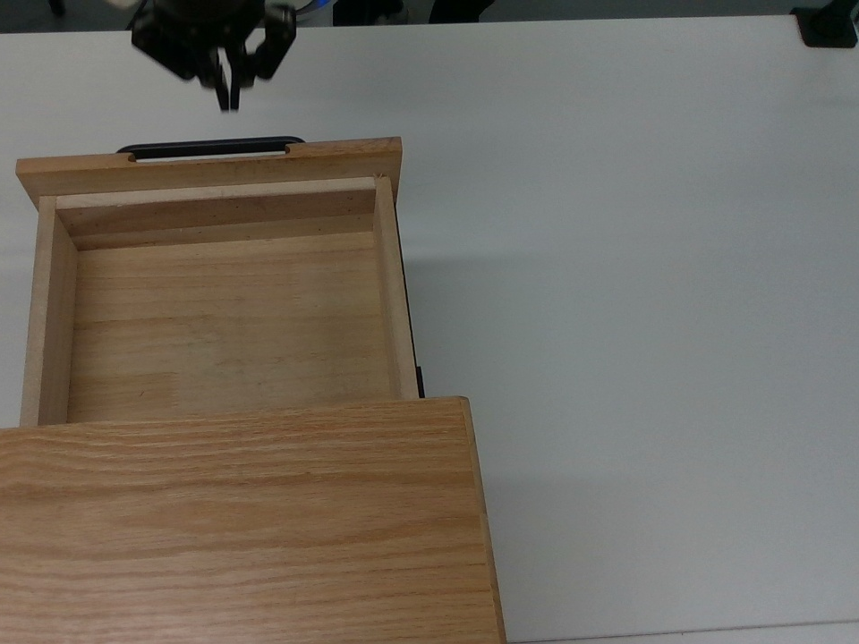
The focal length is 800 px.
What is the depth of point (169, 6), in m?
0.57
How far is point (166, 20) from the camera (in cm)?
60.3
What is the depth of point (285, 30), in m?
0.61
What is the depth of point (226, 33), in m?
0.60
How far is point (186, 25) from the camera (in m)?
0.60
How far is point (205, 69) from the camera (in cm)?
64.9
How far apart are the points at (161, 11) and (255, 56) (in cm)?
8.8
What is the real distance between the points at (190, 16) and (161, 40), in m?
0.07
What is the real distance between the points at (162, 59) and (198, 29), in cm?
5.2
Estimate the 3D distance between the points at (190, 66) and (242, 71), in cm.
4.3
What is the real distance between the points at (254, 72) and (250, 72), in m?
0.01
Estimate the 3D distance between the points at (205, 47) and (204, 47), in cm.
0.1
